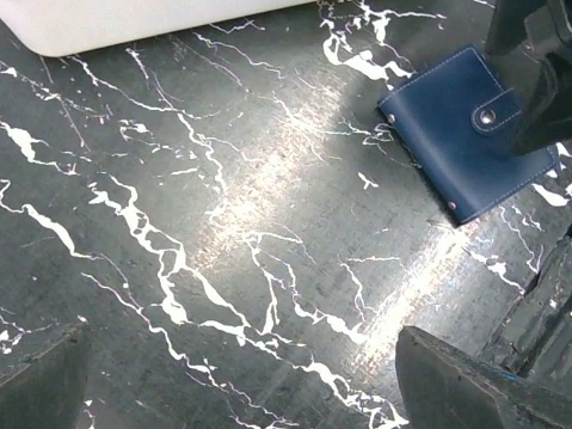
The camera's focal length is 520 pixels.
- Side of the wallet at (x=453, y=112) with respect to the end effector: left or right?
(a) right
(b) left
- a
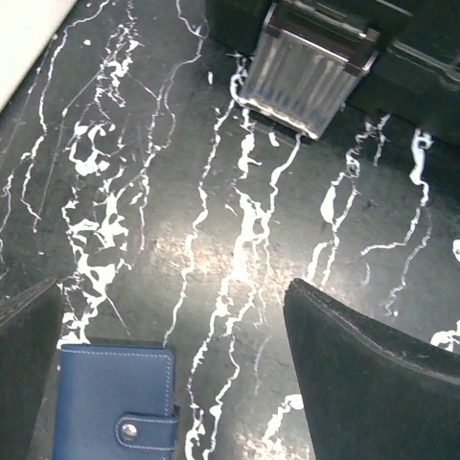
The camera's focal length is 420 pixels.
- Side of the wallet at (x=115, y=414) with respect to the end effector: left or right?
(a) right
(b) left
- b
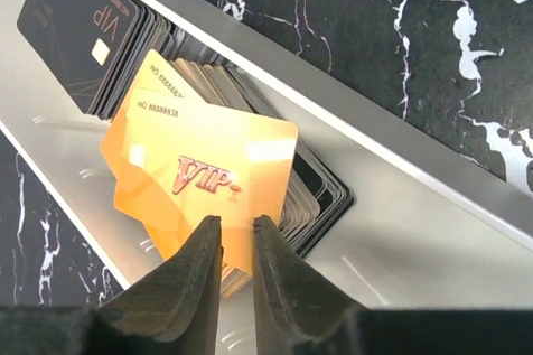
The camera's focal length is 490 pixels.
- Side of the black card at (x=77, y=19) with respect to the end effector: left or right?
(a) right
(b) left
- b
